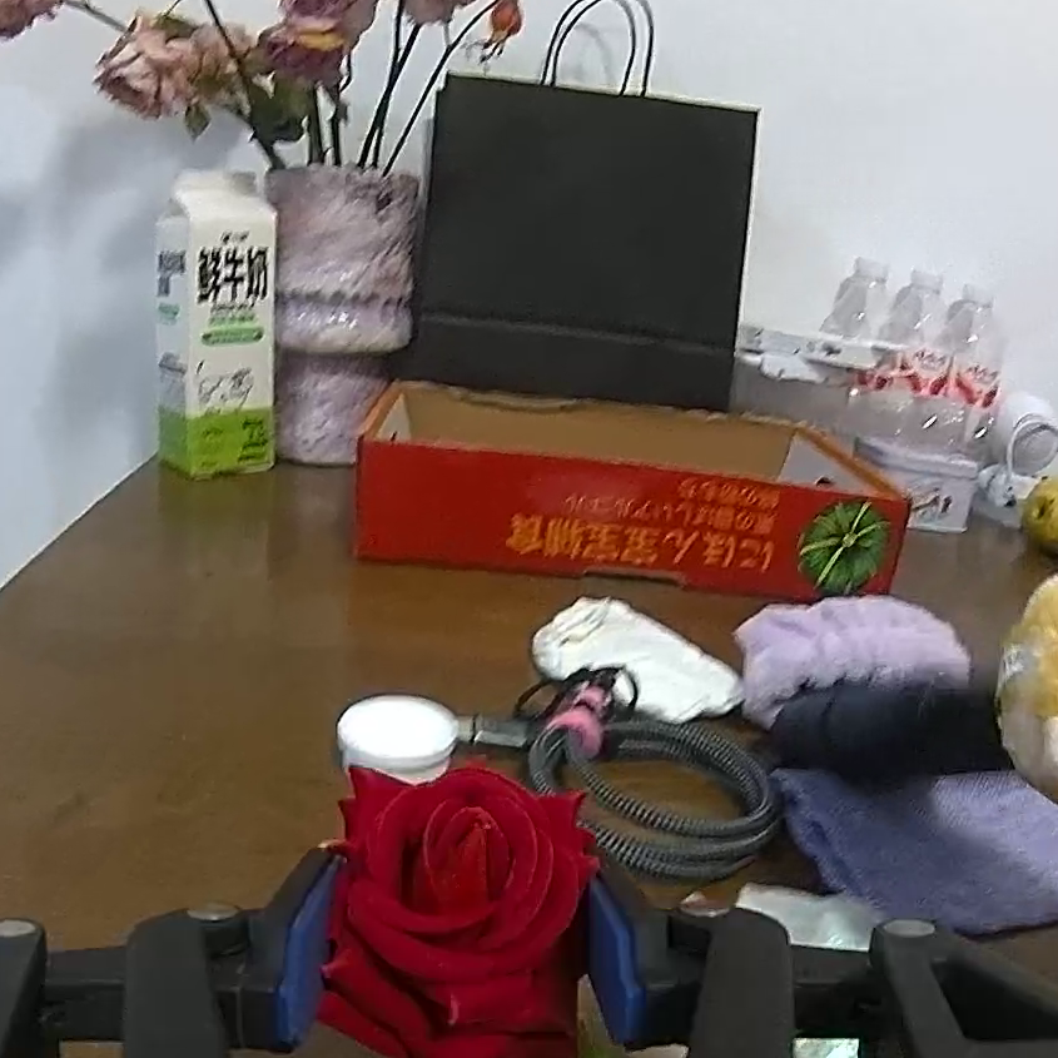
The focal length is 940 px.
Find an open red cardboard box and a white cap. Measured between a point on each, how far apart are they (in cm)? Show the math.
Open red cardboard box: pixel (621, 506), depth ≈ 50.8 cm
White cap: pixel (397, 736), depth ≈ 31.7 cm
Offset in the image plane ≈ 15.3 cm
Depth offset = 50.8 − 31.7 = 19.1 cm
Straight-line distance = √(offset in the image plane² + depth offset²) = √(15.3² + 19.1²) = 24.5 cm
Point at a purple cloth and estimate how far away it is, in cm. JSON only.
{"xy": [967, 832], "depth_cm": 29.7}
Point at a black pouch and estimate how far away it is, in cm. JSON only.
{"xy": [879, 726], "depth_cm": 26.2}
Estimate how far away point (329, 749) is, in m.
0.340
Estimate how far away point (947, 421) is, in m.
0.786
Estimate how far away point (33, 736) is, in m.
0.327
